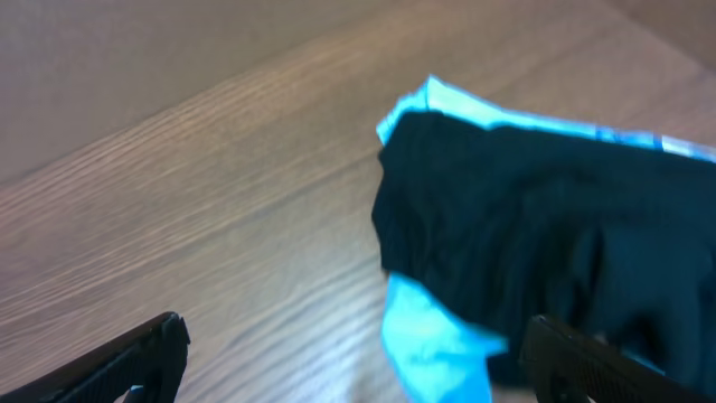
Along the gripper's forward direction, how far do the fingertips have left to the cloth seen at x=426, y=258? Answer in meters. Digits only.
0.131
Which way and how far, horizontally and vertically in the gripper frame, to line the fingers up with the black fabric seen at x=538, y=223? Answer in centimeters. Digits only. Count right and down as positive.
[11.0, 3.1]
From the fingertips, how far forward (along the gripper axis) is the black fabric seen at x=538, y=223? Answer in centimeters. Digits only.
12.1
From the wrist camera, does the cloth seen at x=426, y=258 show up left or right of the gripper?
right
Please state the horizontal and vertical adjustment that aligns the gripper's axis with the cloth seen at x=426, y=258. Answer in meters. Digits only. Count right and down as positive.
[0.047, 0.063]
